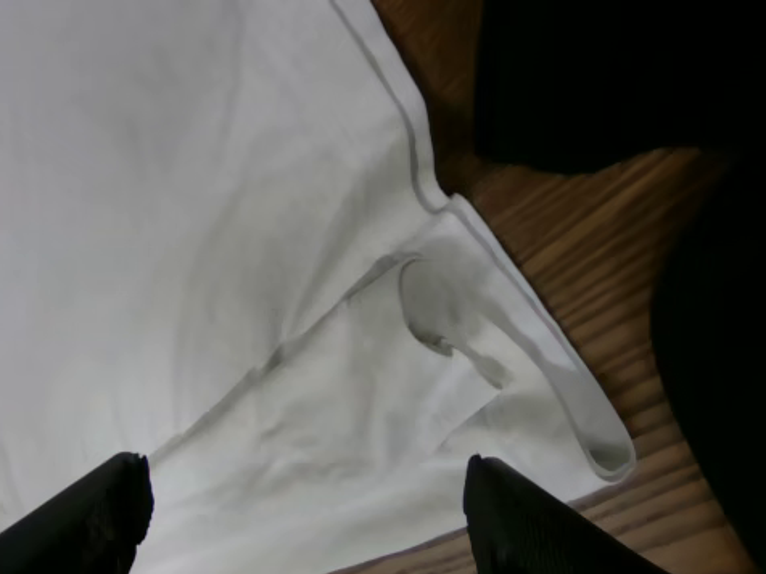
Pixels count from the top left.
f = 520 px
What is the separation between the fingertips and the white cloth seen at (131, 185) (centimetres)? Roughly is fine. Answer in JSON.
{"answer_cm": 16}
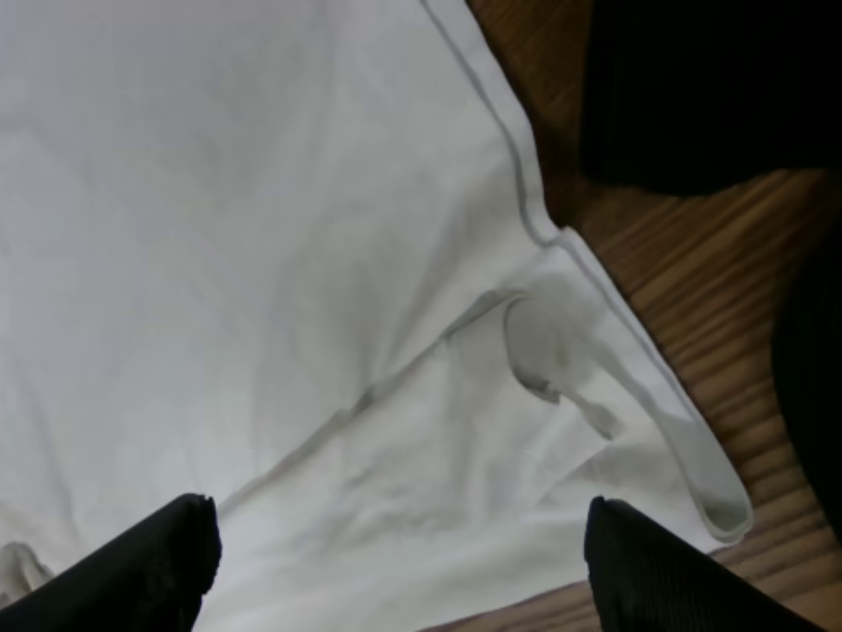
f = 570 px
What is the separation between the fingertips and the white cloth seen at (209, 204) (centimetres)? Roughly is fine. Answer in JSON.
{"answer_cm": 16}
